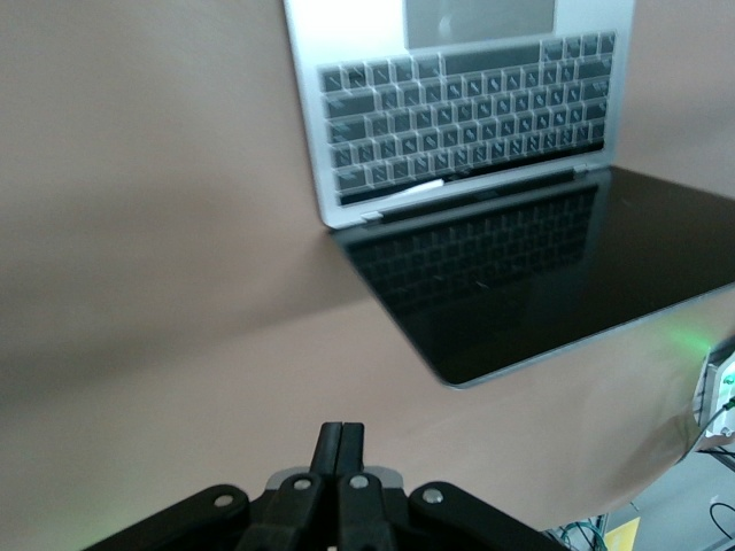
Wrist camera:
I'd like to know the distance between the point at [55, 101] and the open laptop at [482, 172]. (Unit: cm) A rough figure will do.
32 cm.

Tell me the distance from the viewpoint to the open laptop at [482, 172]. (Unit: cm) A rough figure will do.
40 cm.

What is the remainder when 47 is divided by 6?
5

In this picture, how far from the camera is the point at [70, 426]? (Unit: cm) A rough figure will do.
36 cm.

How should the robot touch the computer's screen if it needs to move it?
Gently, by the edge

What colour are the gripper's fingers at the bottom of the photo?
Black

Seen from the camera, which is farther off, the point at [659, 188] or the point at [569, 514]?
The point at [569, 514].

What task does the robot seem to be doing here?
It may be about to close or move the laptop, though the photo doesn't make the task certain.

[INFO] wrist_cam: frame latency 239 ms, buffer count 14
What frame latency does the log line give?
The log line gives a frame latency of 239 ms.

